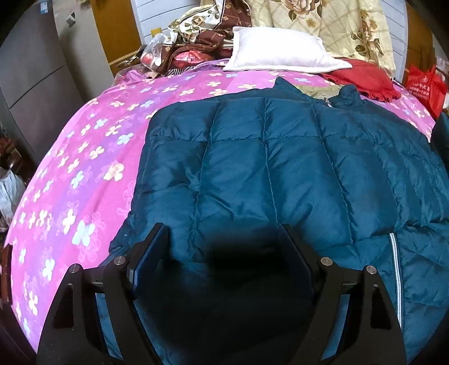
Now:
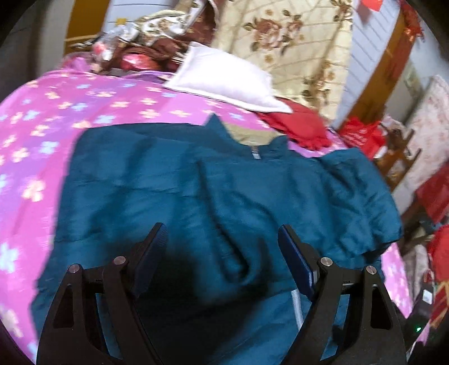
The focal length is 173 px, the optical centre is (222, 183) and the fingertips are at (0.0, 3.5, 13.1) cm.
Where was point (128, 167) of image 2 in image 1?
[207, 125]
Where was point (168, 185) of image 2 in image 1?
[249, 132]
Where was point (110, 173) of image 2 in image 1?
[190, 132]
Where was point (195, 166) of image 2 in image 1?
[273, 113]
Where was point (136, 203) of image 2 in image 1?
[219, 152]
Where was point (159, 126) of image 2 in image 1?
[229, 95]
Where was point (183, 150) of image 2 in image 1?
[257, 103]
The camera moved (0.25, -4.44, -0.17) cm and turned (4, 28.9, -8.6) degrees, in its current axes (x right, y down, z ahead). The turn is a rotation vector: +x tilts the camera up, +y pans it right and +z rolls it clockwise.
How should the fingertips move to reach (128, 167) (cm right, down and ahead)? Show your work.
Match in image 1: (207, 125)
Lens distortion: large, but it has little effect on this depth
Without the rotation = (207, 125) rotated by (-4, -28.9, 8.6) degrees = (118, 120)
Parallax in y = 120 − 167 = -47 px
Pixels from centre = 120 − 183 = -63 px
Depth = (focal length × move down − pixels from centre × move ahead) / parallax = (173 × (-4.44) − (-63) × (-0.17)) / (-47) = (-768.12 − 10.71) / (-47) = -778.83 / (-47) = 16.6 cm
Right of the camera ≈ -10.1 cm
Down from the camera ≈ -1.7 cm
From the fingertips = (right, down, depth) − fingertips = (-10.1, -1.7, 16.6) − (0.0, 3.5, 13.1) = (-10.1, -5.2, 3.5) cm
Is that point where the fingertips would close? no
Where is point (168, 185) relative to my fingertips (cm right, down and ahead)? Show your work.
Match in image 1: (249, 132)
Lens distortion: small
Without the rotation = (249, 132) rotated by (-4, -28.9, 8.6) degrees = (166, 141)
Parallax in y = 141 − 185 = -44 px
Pixels from centre = 141 − 183 = -42 px
Depth = (focal length × move down − pixels from centre × move ahead) / parallax = (173 × (-4.44) − (-42) × (-0.17)) / (-44) = (-768.12 − 7.14) / (-44) = -775.26 / (-44) = 17.6 cm
Right of the camera ≈ -5.7 cm
Down from the camera ≈ 0.2 cm
From the fingertips = (right, down, depth) − fingertips = (-5.7, 0.2, 17.6) − (0.0, 3.5, 13.1) = (-5.7, -3.3, 4.5) cm
Is that point where the fingertips would close? no
